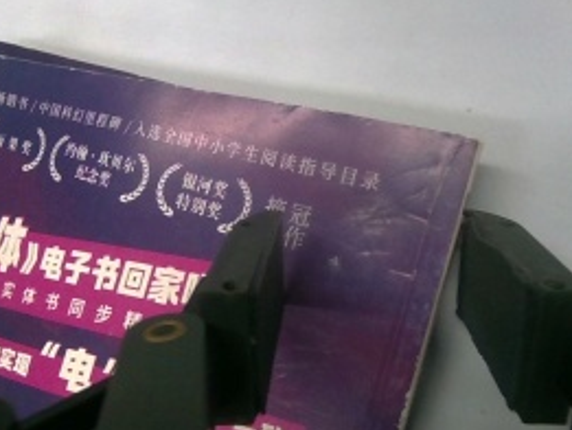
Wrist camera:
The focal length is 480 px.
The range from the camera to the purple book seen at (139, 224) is 13.3 cm.
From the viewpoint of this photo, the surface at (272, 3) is 14.2 cm away.
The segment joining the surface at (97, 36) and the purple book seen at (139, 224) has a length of 8.4 cm.
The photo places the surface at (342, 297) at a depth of 9.5 cm.
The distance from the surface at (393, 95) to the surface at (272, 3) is 5.1 cm.
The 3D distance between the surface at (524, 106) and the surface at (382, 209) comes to 4.3 cm.
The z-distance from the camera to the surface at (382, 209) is 9.3 cm.
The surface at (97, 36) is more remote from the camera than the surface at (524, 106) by 7.4 cm.
